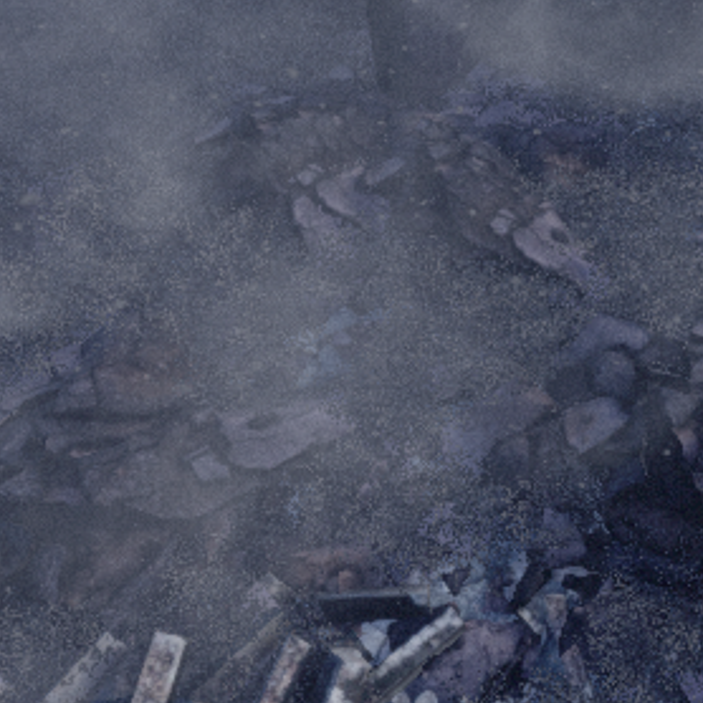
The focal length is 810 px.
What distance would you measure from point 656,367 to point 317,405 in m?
3.07

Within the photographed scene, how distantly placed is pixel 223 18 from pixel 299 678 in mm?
10212

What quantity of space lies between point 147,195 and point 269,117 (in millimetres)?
1705

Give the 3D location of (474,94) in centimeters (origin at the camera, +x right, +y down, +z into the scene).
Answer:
(169, -354, 1071)

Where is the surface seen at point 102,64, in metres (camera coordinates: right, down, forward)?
(-3.76, -4.55, 13.30)

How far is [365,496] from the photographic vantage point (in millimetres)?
6895

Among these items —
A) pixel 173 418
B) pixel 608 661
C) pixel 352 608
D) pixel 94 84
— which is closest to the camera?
pixel 608 661

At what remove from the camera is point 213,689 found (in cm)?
615

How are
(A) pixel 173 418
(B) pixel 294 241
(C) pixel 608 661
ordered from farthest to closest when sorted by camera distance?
1. (B) pixel 294 241
2. (A) pixel 173 418
3. (C) pixel 608 661

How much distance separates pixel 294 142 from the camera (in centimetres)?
976

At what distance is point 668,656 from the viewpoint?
18.1 ft

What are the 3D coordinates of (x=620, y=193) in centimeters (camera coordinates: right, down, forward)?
(301, -176, 853)

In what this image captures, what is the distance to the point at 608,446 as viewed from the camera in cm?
634

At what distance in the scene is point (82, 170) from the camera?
10.6m

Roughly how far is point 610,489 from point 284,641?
261 cm

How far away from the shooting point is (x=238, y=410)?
7698 mm

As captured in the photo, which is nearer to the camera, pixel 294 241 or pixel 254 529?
pixel 254 529

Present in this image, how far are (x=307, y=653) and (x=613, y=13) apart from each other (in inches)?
358

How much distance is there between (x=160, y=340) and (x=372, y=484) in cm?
273

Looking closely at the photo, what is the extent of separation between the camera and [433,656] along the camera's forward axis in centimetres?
610

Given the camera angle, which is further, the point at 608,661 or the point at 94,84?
the point at 94,84

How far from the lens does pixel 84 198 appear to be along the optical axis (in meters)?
10.2

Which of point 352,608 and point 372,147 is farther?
point 372,147
